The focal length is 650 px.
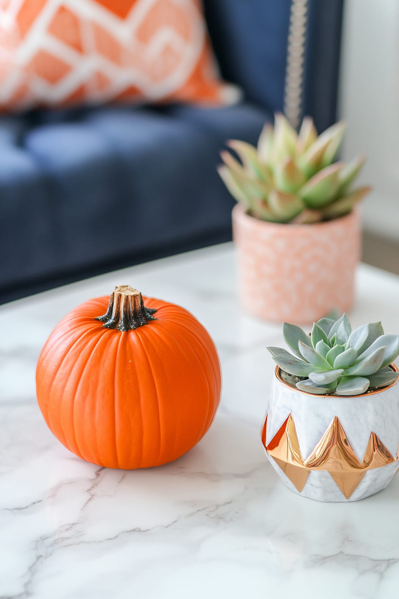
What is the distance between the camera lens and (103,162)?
1.46 meters

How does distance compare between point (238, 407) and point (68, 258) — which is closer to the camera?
point (238, 407)

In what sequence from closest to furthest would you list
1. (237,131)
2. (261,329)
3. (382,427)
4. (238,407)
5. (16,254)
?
1. (382,427)
2. (238,407)
3. (261,329)
4. (16,254)
5. (237,131)

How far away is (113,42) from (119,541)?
146 cm

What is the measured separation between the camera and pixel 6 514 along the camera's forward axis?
0.53m

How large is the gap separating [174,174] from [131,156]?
114 mm

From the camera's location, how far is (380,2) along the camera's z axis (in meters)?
2.27

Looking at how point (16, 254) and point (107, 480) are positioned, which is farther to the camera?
point (16, 254)

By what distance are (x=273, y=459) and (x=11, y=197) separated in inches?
38.6

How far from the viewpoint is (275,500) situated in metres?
0.54

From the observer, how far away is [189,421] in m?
0.56

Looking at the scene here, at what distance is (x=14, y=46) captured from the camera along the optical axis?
1590mm

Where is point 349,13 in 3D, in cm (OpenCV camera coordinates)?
(56, -107, 241)

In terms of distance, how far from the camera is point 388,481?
0.54 metres

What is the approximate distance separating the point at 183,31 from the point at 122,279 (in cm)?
107

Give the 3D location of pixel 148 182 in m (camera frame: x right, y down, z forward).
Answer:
(-0.12, -0.27, 1.51)

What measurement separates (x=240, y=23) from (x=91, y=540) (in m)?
1.68

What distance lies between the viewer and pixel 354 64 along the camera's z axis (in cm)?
245

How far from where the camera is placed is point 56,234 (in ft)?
4.66

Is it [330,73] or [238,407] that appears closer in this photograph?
[238,407]

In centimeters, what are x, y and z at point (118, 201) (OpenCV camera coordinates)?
(-19, -22, 148)

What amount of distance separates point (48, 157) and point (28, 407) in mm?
895

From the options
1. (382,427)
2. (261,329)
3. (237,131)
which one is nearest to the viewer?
(382,427)
